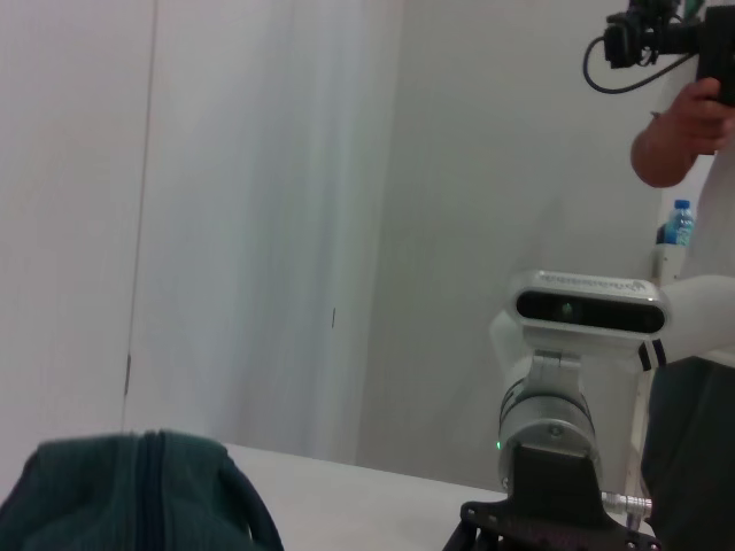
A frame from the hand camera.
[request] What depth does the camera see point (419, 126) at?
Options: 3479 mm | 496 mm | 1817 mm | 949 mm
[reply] 1817 mm
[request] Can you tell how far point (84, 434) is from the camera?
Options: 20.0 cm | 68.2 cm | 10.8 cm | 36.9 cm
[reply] 68.2 cm
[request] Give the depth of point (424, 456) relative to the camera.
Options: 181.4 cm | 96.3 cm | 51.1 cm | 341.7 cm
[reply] 181.4 cm
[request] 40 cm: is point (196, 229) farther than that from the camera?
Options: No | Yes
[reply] Yes
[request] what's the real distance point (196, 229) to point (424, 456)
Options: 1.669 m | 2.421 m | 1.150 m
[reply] 1.150 m
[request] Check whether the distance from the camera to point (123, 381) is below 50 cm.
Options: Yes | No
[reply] No
